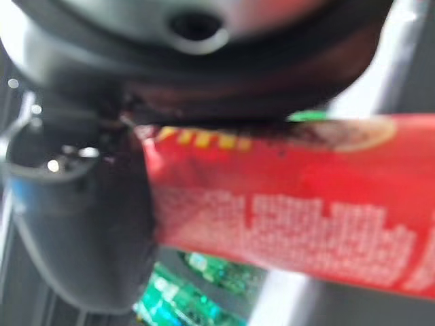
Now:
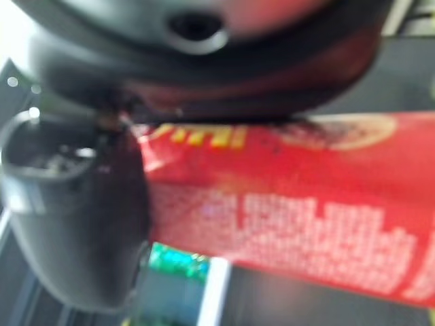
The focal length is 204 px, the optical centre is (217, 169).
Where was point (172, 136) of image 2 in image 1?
moved
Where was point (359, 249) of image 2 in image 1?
moved
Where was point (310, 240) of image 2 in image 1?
moved
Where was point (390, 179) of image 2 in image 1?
moved
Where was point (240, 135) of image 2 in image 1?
moved
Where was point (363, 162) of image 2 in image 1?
moved
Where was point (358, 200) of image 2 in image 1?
moved
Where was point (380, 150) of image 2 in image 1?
moved
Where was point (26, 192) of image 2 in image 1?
moved
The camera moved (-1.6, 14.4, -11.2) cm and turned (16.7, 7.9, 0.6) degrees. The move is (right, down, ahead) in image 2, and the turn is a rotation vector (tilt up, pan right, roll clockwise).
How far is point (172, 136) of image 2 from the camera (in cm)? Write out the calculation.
Match in image 1: it moved, so can't triangulate
Depth ≈ 7.8 cm
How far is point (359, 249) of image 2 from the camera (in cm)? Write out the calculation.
Match in image 1: it moved, so can't triangulate
Depth ≈ 7.0 cm
